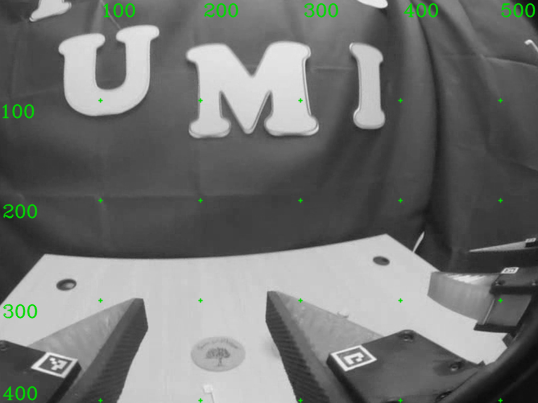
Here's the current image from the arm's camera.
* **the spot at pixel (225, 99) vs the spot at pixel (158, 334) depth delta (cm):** 19
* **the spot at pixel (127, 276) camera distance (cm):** 52
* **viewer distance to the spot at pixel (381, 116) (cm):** 69
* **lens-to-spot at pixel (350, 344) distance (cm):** 9
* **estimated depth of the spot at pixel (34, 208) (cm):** 50
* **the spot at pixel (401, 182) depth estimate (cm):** 77
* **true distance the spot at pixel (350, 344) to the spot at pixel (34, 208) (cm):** 80
